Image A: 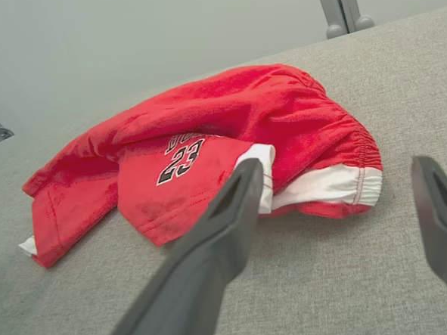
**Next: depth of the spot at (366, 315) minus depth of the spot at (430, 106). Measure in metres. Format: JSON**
{"result_m": -0.071}

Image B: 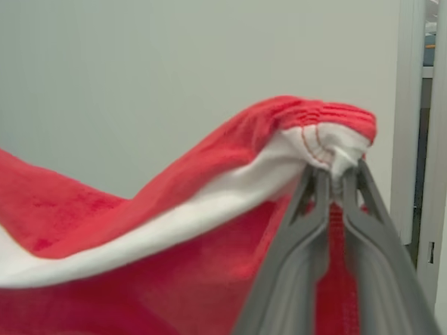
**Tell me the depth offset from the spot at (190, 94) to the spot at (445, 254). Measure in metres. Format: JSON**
{"result_m": -0.177}

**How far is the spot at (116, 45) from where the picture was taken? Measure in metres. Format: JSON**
{"result_m": 0.736}

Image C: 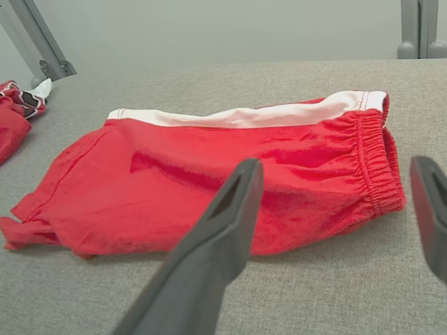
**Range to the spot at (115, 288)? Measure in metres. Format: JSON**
{"result_m": 0.293}

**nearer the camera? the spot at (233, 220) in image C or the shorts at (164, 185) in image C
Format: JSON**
{"result": "spot at (233, 220) in image C"}

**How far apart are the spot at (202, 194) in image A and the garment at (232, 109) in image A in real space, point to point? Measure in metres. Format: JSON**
{"result_m": 0.057}

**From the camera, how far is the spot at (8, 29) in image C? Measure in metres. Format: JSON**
{"result_m": 1.047}

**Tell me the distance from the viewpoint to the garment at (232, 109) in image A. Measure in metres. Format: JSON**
{"result_m": 0.248}

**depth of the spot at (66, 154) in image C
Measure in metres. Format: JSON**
{"result_m": 0.403}

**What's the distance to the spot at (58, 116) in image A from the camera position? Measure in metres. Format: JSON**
{"result_m": 1.161}

